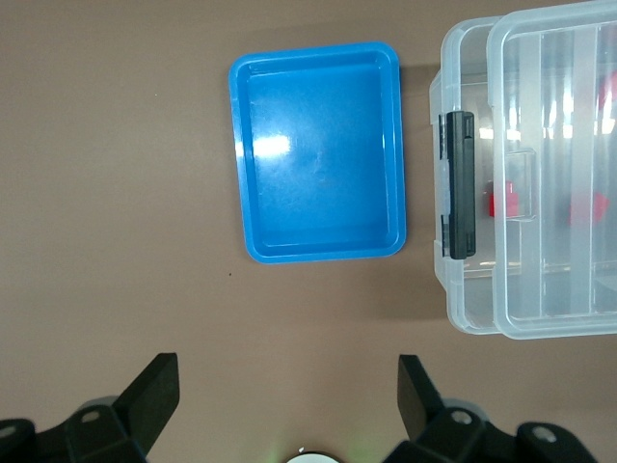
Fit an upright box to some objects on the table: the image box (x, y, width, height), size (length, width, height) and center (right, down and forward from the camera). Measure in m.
1. blue plastic tray: [229, 42, 177, 221]; [0.330, 0.264, 0.028]; [0.019, -0.118, 0.609] m

